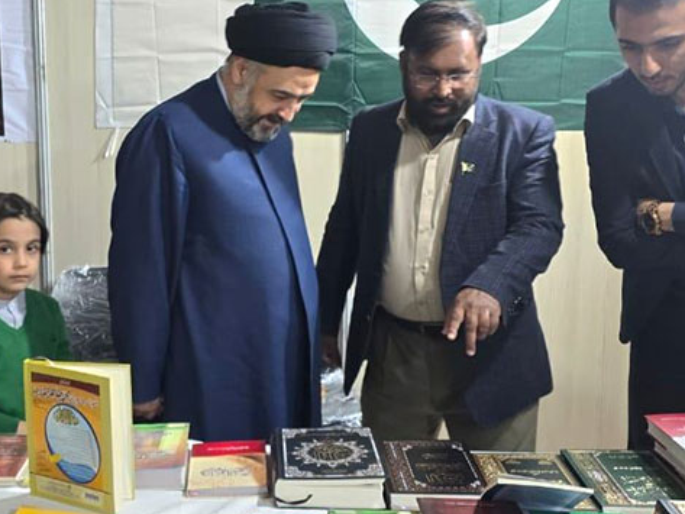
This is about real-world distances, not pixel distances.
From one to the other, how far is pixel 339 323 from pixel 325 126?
37.8 inches

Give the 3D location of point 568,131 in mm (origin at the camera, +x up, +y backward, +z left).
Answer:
(418, -3127, -731)

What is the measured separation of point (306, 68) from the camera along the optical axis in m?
1.93

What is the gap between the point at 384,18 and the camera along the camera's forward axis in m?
3.02

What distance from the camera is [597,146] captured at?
2.59 m

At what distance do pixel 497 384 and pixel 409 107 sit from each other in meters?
0.68

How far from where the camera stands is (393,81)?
3.05m

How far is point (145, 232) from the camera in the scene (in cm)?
193

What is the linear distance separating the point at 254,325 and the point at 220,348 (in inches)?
3.6

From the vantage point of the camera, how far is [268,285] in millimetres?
2036

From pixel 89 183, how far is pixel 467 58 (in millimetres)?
1509

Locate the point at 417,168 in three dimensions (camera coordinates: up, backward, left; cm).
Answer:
(21, -218, -17)

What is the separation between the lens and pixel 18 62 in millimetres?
2947

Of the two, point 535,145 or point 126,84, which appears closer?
point 535,145

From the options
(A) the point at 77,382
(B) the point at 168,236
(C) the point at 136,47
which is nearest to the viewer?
(A) the point at 77,382

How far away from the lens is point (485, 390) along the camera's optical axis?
7.13 feet

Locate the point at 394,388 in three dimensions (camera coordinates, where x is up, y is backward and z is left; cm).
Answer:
(-32, -226, -12)

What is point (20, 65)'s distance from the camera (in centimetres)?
295

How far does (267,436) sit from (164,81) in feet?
4.66

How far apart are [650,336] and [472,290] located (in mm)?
725

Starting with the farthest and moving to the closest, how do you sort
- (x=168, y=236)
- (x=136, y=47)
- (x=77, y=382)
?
(x=136, y=47) > (x=168, y=236) > (x=77, y=382)

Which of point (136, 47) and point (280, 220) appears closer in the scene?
point (280, 220)

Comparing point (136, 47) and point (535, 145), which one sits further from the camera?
point (136, 47)
